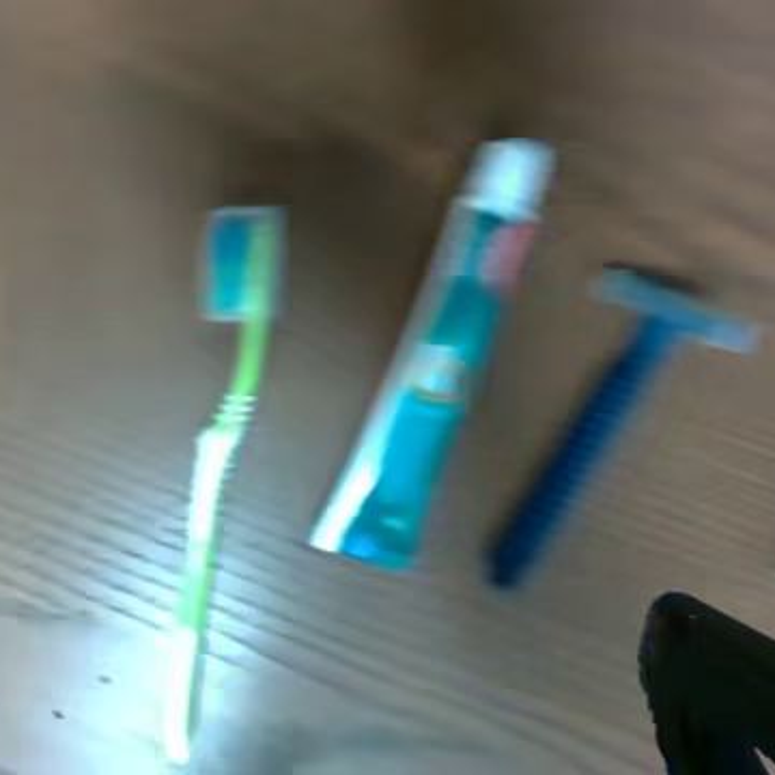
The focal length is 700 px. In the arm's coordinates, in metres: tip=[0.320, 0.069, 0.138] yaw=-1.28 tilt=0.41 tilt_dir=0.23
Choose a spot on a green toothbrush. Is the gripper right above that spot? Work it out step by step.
Green toothbrush: at (242, 255)
Where the gripper would land: (282, 468)
Offset right in the image ≈ -0.014 m
Offset up in the image ≈ 0.072 m
Image right, in the arm's axes = (cos(yaw), sin(yaw)) = (cos(-1.28), sin(-1.28)) = (0.287, -0.958)
Image up, in the arm's axes = (-sin(yaw), cos(yaw)) = (0.958, 0.287)
Move = offset right × image right + offset up × image up = -0.014 × (0.287, -0.958) + 0.072 × (0.958, 0.287) = (0.065, 0.034) m
Goal = tip + move = (0.320, 0.069) + (0.065, 0.034) = (0.385, 0.103) m
Distance to move = √(0.065² + 0.034²) = 0.073 m
Lined up (within 0.02 m)? 0.073 ≥ 0.02, so no
